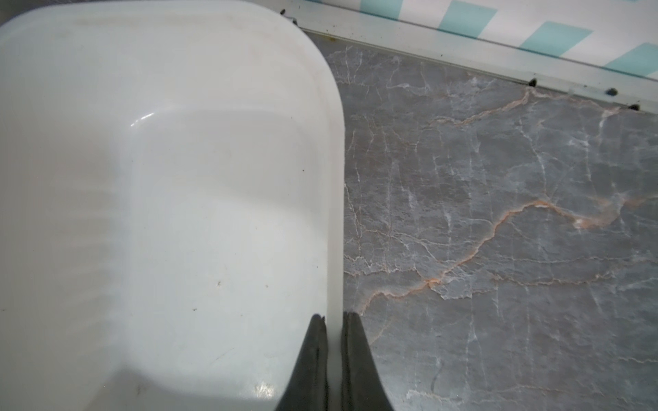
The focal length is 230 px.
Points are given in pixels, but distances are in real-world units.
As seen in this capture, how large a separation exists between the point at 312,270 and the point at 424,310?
7.4cm

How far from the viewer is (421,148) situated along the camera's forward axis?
0.482 ft

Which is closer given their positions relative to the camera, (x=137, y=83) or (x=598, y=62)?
(x=137, y=83)

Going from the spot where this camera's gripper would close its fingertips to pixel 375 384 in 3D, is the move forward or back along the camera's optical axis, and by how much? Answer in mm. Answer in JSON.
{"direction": "back", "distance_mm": 40}

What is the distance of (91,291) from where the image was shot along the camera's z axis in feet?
0.452

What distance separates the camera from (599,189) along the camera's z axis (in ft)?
0.461

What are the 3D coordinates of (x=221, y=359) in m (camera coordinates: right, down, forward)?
(-0.070, 0.095, 0.145)

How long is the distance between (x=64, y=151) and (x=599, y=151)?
0.311 metres

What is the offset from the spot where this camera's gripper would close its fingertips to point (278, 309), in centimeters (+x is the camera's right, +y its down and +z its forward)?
(-3.4, 1.5, 5.0)

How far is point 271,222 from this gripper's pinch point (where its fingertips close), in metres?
0.074

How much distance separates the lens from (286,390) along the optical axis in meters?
0.063

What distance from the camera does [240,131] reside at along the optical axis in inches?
5.73

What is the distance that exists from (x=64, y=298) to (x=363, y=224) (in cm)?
17.5

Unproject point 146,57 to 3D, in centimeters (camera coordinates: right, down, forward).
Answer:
(-9.6, -6.9, 11.9)

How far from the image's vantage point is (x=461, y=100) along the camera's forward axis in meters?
0.146

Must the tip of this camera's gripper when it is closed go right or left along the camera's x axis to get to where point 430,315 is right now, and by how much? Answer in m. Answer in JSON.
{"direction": "right", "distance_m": 0.062}

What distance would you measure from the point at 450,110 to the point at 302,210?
0.111m

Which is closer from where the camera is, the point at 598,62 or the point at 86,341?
the point at 86,341

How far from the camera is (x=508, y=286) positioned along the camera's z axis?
0.142 m

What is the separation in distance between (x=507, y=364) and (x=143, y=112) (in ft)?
0.885

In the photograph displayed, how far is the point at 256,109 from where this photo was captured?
5.65 inches

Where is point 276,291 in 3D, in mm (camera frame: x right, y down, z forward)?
(-35, 55, 146)

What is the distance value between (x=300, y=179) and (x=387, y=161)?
0.185 feet

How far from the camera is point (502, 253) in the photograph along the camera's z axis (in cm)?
14.3
